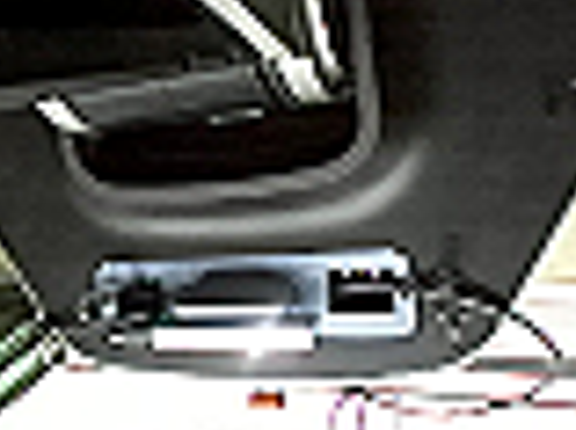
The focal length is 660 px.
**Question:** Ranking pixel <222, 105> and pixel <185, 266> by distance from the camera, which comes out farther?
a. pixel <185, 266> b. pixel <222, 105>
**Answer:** a

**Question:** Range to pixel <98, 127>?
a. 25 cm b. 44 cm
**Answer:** b

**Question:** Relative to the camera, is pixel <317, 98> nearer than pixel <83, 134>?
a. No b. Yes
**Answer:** b

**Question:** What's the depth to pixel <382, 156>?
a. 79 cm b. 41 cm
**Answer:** b

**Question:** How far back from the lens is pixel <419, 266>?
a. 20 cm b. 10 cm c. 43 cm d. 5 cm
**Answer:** c

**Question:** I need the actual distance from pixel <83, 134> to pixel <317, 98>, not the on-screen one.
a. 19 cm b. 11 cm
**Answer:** a

